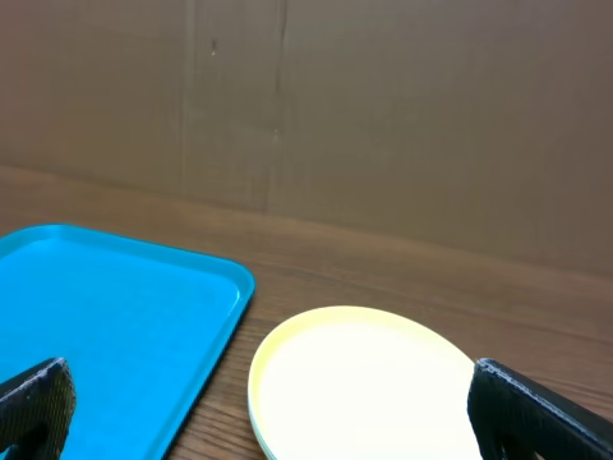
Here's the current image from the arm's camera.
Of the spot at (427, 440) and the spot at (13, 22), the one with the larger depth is the spot at (13, 22).
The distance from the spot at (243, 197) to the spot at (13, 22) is 18 inches.
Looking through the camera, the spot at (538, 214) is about 23 inches away.
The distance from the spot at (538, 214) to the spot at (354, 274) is 11 inches.
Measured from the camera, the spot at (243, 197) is 26 inches away.
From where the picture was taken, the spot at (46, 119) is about 26 inches away.
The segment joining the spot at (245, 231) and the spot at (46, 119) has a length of 16 inches.
